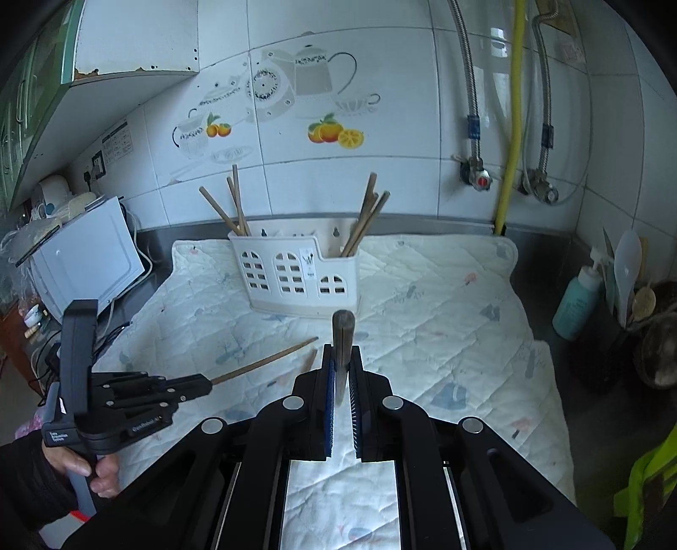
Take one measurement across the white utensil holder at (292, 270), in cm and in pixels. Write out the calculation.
True size ≈ 15.4 cm
Opposite edges: (292, 219), (294, 315)
Size in the image = √((294 − 292)² + (315 − 219)²) = 96 px
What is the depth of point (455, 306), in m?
0.404
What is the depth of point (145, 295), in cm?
54.1
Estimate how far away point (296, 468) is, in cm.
22.0
